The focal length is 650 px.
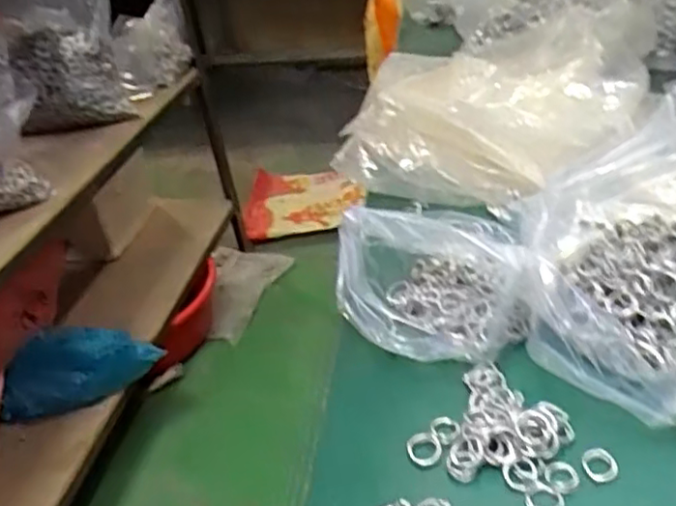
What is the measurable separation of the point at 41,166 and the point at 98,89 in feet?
0.60

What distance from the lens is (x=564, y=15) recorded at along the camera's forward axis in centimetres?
92.7

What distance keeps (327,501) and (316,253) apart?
143.3 centimetres

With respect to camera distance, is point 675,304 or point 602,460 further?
point 675,304

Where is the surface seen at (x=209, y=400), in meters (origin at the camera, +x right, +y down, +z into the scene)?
(-0.281, 0.323, 1.439)

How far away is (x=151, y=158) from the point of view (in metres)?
2.23

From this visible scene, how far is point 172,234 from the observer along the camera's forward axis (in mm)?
1571

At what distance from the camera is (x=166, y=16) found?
1275mm

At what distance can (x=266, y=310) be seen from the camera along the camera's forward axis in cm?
166.0

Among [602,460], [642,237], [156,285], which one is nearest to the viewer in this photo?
[602,460]

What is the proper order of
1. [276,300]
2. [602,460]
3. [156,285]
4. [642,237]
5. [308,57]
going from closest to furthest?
[602,460] → [642,237] → [156,285] → [276,300] → [308,57]

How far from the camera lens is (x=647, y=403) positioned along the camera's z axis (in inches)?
16.24

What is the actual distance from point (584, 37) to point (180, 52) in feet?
2.74

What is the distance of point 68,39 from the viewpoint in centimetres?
119.2

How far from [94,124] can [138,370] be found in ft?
1.61

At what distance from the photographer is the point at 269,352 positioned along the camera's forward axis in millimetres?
1548

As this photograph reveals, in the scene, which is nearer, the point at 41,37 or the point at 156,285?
the point at 41,37

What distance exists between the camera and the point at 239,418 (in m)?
1.40

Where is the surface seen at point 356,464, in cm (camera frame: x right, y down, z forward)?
(1.2, 13.9, 42.8)

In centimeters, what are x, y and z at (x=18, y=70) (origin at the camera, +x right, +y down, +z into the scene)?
(-57.9, -33.1, 120.8)

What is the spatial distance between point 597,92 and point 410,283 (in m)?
0.42

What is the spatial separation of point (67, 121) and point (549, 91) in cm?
94.5

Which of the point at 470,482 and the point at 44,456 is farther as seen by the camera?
the point at 44,456
